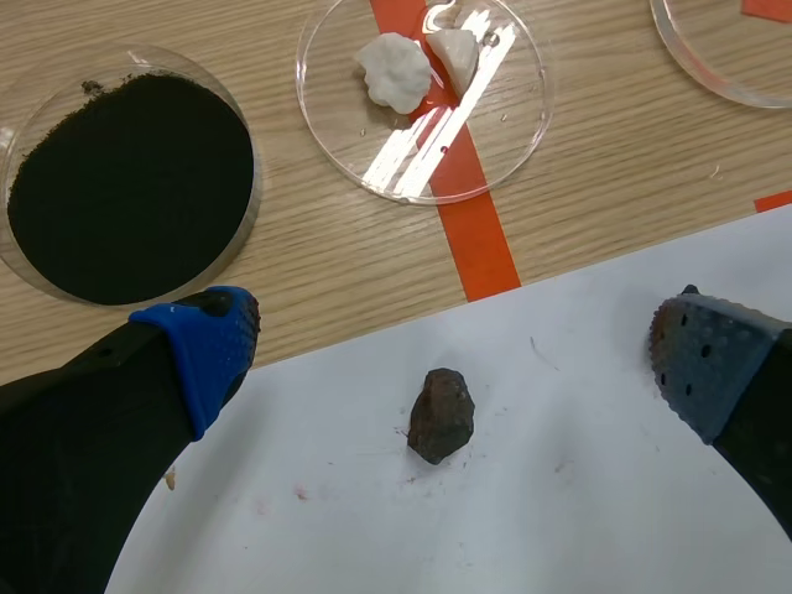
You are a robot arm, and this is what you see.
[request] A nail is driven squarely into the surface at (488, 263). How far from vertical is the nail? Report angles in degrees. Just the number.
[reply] 0
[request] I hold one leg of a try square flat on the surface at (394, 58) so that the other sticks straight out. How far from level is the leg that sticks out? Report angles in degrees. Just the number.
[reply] 77
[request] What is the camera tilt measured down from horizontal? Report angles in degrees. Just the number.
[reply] 82
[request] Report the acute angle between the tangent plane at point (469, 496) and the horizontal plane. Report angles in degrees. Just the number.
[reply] 0
